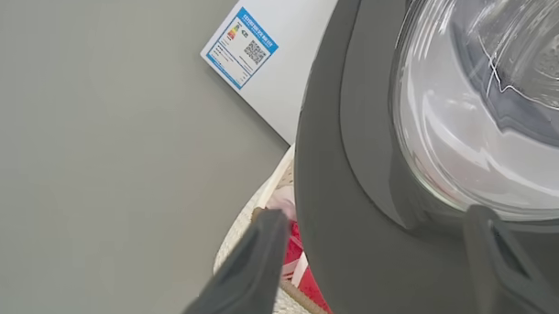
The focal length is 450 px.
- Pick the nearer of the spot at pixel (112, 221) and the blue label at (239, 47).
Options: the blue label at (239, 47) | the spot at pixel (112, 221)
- the spot at pixel (112, 221)
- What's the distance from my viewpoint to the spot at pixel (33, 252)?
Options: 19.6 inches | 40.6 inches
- 19.6 inches
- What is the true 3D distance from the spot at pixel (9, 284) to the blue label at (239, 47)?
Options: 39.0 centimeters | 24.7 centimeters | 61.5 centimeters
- 39.0 centimeters
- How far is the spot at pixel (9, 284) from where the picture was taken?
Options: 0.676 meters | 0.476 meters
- 0.476 meters
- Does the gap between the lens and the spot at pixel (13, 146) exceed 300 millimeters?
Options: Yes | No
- Yes
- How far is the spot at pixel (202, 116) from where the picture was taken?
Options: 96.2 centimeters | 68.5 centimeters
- 68.5 centimeters
